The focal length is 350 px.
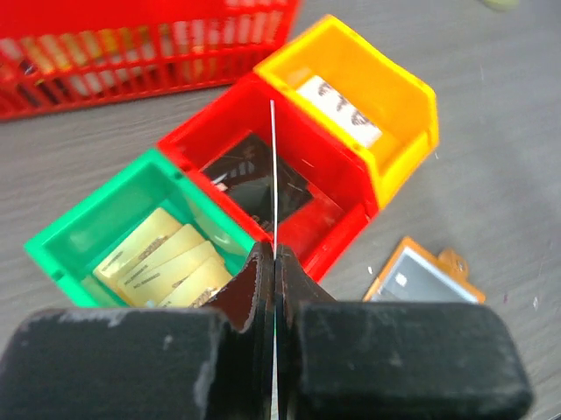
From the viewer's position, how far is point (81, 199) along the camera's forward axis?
13.21 inches

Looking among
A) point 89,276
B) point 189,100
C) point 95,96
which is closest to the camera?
point 89,276

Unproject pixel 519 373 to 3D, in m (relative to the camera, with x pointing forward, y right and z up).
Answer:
(0.031, 0.022, -0.015)

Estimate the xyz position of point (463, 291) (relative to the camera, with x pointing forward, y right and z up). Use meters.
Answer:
(0.353, 0.188, -0.083)

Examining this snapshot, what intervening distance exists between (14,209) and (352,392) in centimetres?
39.2

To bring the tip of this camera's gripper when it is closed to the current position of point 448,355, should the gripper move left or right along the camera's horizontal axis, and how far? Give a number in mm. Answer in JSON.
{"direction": "right", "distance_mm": 19}

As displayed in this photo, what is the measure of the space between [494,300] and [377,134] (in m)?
0.222

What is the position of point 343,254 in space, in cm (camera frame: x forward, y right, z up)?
(35.5, 6.4, -4.4)

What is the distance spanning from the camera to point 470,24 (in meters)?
0.510

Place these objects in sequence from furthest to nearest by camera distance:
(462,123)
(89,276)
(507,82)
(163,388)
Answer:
1. (507,82)
2. (462,123)
3. (89,276)
4. (163,388)

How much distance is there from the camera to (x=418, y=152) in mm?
367

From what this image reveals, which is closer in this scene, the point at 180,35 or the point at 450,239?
the point at 180,35

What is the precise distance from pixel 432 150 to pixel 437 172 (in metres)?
0.039

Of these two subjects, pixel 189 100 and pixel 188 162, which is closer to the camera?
pixel 188 162

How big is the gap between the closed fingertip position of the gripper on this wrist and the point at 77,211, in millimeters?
181

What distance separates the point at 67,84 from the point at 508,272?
0.492m

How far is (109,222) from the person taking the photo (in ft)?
0.953

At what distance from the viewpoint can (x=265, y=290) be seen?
94 millimetres

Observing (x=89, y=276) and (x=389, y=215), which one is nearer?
(x=89, y=276)

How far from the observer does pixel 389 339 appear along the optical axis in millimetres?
32

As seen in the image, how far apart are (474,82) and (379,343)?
541mm

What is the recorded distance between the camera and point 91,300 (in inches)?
9.22

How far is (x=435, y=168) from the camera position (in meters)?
0.408

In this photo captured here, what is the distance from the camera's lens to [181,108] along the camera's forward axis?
0.388 m

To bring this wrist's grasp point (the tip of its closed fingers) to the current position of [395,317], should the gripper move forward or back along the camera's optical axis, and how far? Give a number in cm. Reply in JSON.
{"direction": "back", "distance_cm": 11.6}

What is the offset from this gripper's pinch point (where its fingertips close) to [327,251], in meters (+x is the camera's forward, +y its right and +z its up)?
(0.158, 0.044, -0.017)

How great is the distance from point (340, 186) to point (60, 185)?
0.277m
